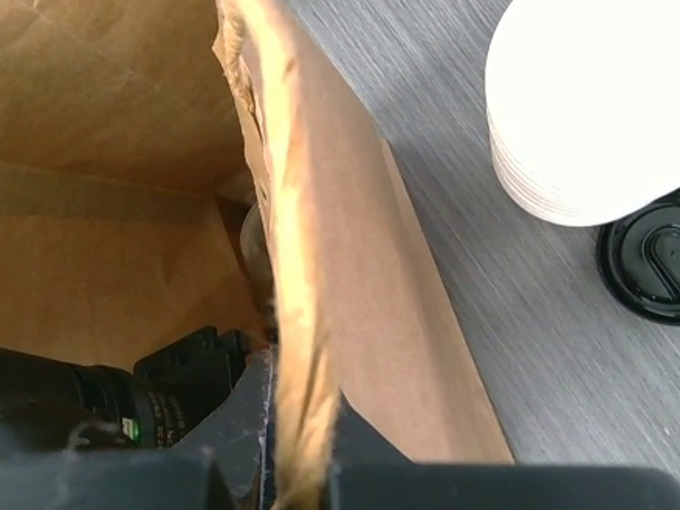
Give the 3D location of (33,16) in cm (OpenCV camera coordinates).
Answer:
(-10.7, -8.3, 21.0)

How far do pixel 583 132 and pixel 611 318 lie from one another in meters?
0.210

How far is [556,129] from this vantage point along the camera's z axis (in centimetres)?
21.9

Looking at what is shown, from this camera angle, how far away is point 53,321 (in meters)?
0.267

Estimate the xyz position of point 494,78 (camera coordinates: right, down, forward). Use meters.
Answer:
(0.056, -0.063, 0.226)

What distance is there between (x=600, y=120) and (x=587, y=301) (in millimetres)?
206

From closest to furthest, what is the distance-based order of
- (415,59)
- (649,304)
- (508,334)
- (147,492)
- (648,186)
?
1. (147,492)
2. (648,186)
3. (649,304)
4. (508,334)
5. (415,59)

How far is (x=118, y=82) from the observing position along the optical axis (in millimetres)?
259

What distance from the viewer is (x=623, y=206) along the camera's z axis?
0.250 metres

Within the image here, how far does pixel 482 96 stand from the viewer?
42.4cm

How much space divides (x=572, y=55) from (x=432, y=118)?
0.215 m

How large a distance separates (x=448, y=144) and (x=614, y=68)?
21.3 centimetres

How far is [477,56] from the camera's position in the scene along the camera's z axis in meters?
0.427

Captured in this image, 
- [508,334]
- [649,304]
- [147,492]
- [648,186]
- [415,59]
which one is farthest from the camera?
[415,59]

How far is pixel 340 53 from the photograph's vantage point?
453 millimetres

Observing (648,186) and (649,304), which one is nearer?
(648,186)

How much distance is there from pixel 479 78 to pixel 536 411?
226 mm

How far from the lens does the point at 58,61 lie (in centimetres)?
23.5

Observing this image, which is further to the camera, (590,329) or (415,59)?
(415,59)

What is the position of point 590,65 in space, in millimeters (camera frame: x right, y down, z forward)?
(86, -64, 216)

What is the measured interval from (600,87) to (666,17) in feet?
0.096

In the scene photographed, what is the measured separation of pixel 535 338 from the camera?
39.9 centimetres

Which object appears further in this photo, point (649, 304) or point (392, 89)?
point (392, 89)
